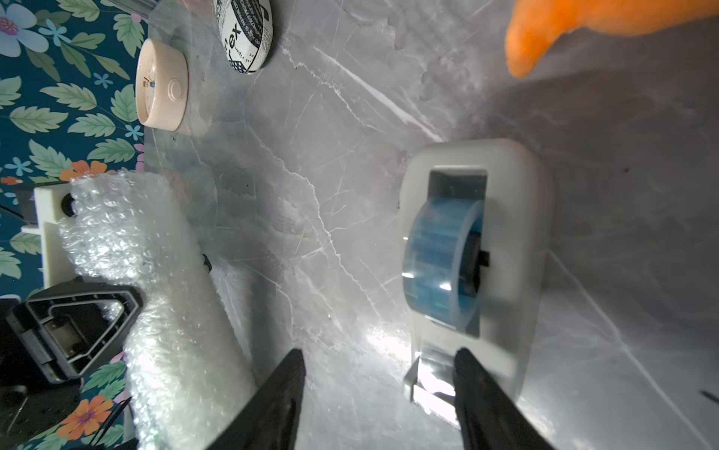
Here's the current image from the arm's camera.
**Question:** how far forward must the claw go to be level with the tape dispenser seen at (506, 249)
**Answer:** around 12 millimeters

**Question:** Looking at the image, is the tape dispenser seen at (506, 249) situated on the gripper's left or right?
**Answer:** right

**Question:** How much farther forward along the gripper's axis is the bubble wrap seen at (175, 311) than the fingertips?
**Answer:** around 81 millimeters

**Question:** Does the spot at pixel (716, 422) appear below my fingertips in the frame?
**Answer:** yes

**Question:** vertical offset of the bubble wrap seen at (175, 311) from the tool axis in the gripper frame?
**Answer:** down 59 millimeters

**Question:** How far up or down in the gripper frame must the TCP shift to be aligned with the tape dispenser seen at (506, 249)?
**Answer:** up 40 millimeters

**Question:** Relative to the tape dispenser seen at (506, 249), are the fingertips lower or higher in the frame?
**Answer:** lower

